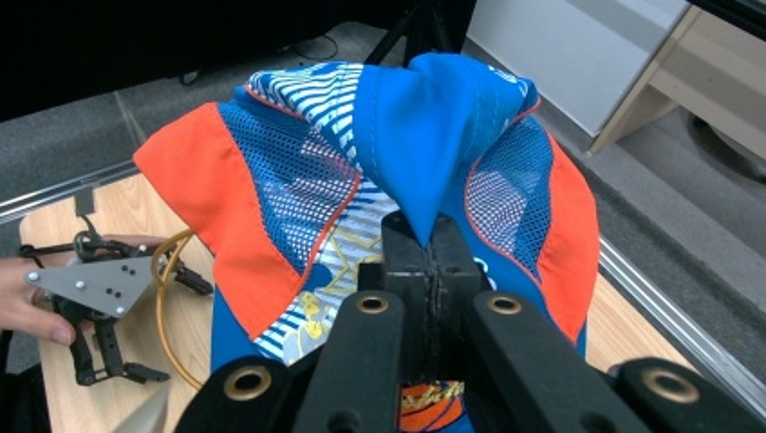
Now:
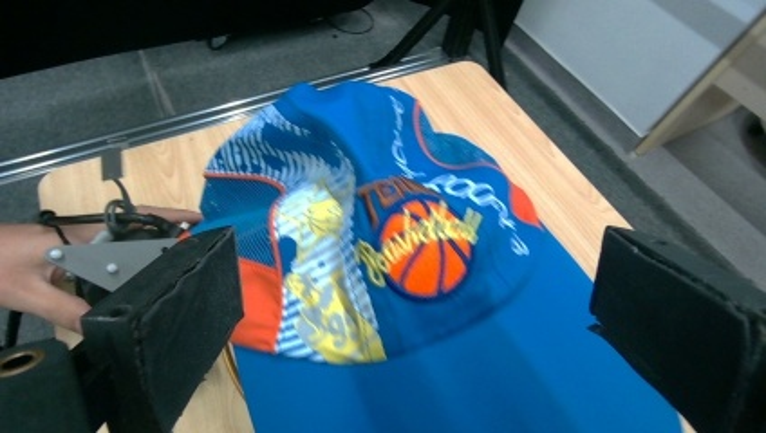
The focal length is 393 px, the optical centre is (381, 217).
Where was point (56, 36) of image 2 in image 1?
[33, 85]
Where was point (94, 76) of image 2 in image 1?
[72, 119]
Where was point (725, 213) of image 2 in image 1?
[676, 201]
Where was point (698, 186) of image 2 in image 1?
[650, 178]
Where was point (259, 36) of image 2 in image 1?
[229, 69]
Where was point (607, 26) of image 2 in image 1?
[551, 37]
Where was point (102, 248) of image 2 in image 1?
[71, 269]
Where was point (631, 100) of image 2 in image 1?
[580, 103]
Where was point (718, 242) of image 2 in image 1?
[671, 229]
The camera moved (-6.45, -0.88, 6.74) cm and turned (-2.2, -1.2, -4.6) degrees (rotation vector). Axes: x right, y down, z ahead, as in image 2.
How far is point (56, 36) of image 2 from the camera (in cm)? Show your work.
In image 1: (33, 85)
Lens distortion: small
Without the rotation = (33, 85) rotated by (2.2, 1.2, 4.6) degrees = (55, 43)
Parallax in y = 43 − 36 = 7 px, too small to triangulate
Depth ≈ 115.3 cm
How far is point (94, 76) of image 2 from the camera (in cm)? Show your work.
In image 1: (72, 119)
Lens distortion: small
Without the rotation = (72, 119) rotated by (2.2, 1.2, 4.6) degrees = (91, 80)
Parallax in y = 80 − 76 = 4 px, too small to triangulate
Depth ≈ 135.5 cm
